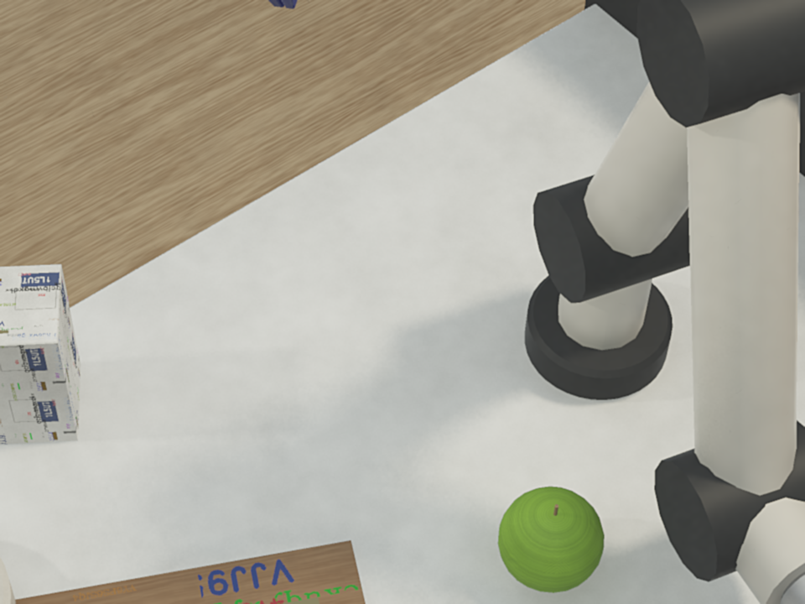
Question: Depth to the point at (262, 562), please.
a) 2.2 metres
b) 0.7 metres
c) 0.4 metres
d) 1.3 metres
Answer: d

Question: Say the depth of the point at (16, 262).
a) 12.2 metres
b) 2.6 metres
c) 5.6 metres
Answer: b

Question: Checking: how far is the point at (792, 581) from the point at (391, 403)?
a) 0.3 metres
b) 0.7 metres
Answer: a

Question: The point at (104, 43) closer than the point at (563, 559)?
a) Yes
b) No
Answer: b

Question: Is the point at (792, 581) nearer than 0.7 metres to the camera or not?
a) No
b) Yes
Answer: a

